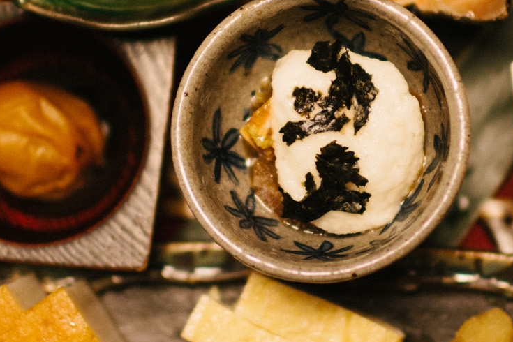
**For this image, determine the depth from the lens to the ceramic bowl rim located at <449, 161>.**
0.202 meters

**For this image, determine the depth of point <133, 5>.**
0.231 meters

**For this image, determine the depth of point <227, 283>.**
0.265 meters

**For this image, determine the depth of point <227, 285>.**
0.266 meters

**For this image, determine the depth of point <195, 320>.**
0.253 meters

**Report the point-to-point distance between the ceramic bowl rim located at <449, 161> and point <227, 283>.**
0.108 meters

